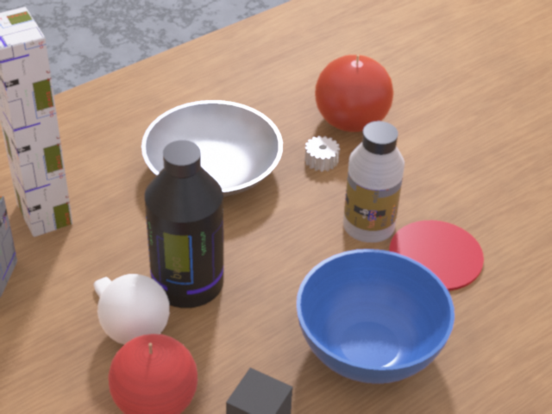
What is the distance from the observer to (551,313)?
90.6cm

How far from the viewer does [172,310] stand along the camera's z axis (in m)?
0.896

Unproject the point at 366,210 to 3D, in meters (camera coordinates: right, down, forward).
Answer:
(0.081, 0.003, 0.935)

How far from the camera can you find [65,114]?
3.551ft

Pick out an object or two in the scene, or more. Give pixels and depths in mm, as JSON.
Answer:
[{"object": "ball", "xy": [133, 308], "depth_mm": 829}, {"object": "bottle", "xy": [373, 185], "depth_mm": 912}]

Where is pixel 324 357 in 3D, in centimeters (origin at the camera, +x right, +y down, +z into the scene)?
(3.8, 11.7, 80.9)

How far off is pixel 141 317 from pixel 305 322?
5.26 inches

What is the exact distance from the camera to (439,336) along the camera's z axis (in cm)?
84.5

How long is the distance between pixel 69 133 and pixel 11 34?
9.65 inches

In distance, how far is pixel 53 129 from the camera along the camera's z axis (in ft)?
2.904

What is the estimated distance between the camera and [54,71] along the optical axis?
7.279 ft

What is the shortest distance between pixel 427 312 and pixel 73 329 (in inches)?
11.69

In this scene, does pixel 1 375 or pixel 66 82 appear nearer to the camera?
pixel 1 375

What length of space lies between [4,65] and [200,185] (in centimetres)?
18.1

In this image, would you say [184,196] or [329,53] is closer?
[184,196]

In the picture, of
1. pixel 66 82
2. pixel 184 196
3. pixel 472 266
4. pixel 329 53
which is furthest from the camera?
pixel 66 82

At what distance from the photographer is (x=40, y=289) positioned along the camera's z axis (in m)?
0.909

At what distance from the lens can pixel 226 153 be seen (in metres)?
1.039
